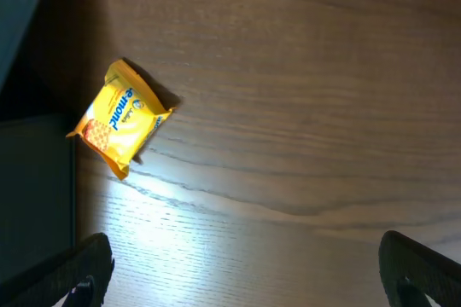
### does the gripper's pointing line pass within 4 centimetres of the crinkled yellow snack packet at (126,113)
nope

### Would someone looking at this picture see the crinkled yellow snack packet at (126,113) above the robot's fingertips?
yep

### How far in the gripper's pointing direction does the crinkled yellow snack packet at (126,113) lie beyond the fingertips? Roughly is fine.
0.14 metres

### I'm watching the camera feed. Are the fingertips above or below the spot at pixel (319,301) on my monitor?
above

